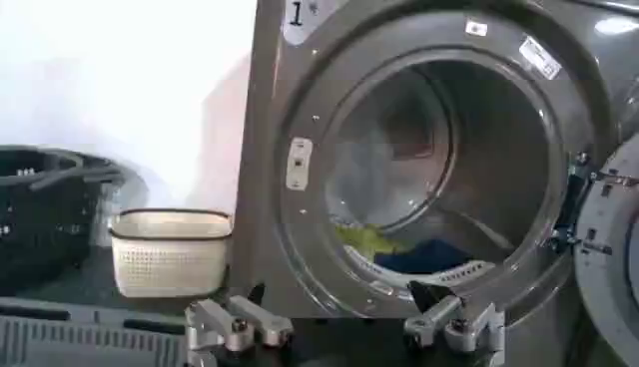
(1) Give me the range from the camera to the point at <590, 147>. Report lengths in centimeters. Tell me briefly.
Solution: Along the camera's viewing axis, the point at <590, 147> is 33.0 centimeters out.
